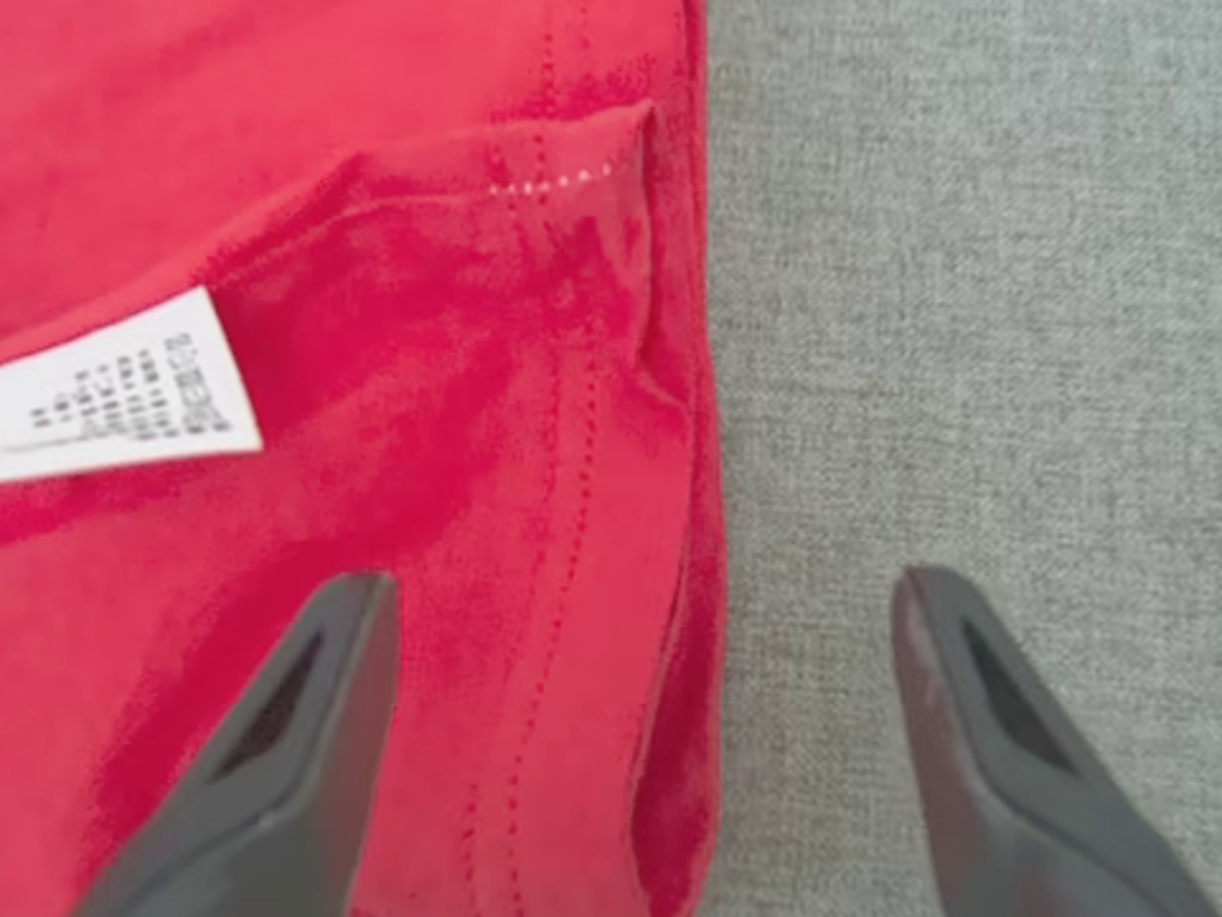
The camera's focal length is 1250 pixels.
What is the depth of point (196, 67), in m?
0.171
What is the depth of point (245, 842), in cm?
7.7
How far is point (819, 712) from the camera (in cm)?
14.5
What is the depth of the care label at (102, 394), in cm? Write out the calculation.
Actual size ≈ 1.4 cm
Opposite edges: (94, 331), (111, 465)
Size in the image = √((111 − 94)² + (465 − 331)²) = 135 px
Depth = focal length × actual size / size in the image = 1250 × 1.4 / 135 = 13.0 cm
